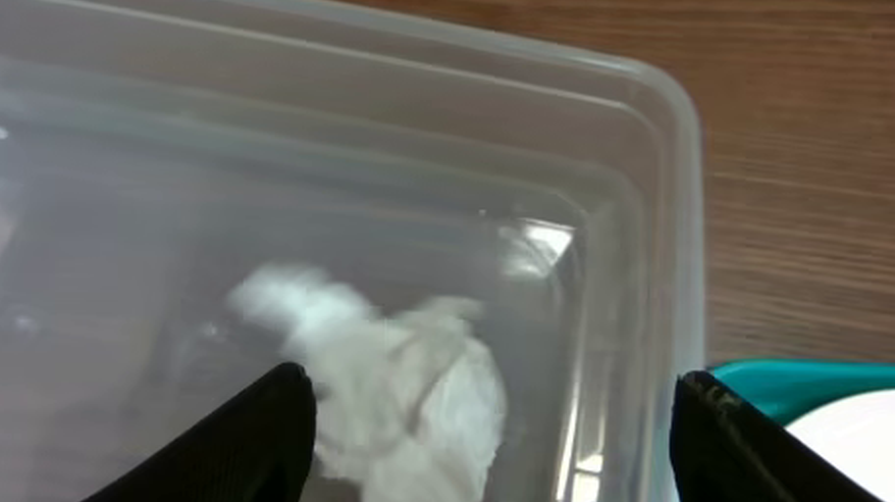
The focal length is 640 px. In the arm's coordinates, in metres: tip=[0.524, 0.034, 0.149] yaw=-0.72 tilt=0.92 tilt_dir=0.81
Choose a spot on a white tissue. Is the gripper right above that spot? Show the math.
White tissue: pixel (401, 369)
Where the gripper would land: (476, 444)
Offset right in the image ≈ -0.025 m
Offset up in the image ≈ 0.022 m
Image right, in the arm's axes = (cos(yaw), sin(yaw)) = (cos(-0.72), sin(-0.72)) = (0.752, -0.659)
Image up, in the arm's axes = (-sin(yaw), cos(yaw)) = (0.659, 0.752)
Move = offset right × image right + offset up × image up = -0.025 × (0.752, -0.659) + 0.022 × (0.659, 0.752) = (-0.004, 0.033) m
Target = tip + move = (0.524, 0.034) + (-0.004, 0.033) = (0.520, 0.067) m
Length of the move = √((-0.004)² + 0.033²) = 0.033 m
Lined up (within 0.02 m)? 0.033 ≥ 0.02, so no
